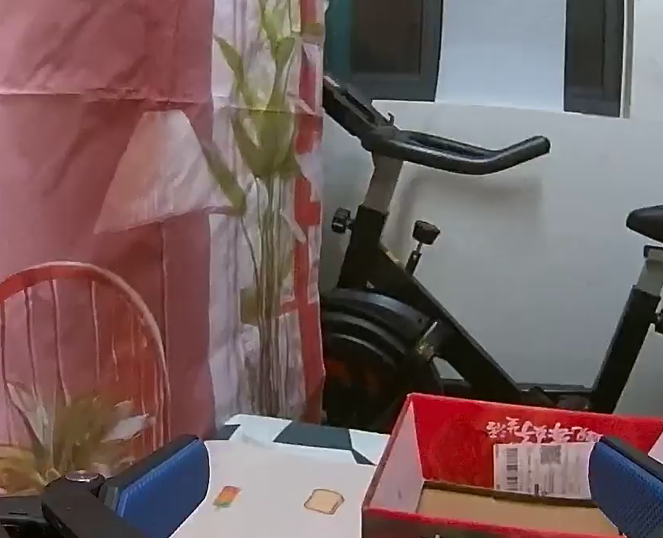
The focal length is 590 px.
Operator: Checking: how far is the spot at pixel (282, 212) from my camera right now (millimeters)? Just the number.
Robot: 946
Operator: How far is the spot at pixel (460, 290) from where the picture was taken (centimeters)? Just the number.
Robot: 145.4
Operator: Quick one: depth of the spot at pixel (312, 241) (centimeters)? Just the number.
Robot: 109.2
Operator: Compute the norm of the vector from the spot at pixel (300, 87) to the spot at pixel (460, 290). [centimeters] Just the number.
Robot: 72.1
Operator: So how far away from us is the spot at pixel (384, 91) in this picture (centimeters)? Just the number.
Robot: 153.4
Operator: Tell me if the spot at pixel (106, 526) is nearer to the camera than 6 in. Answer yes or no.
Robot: Yes.
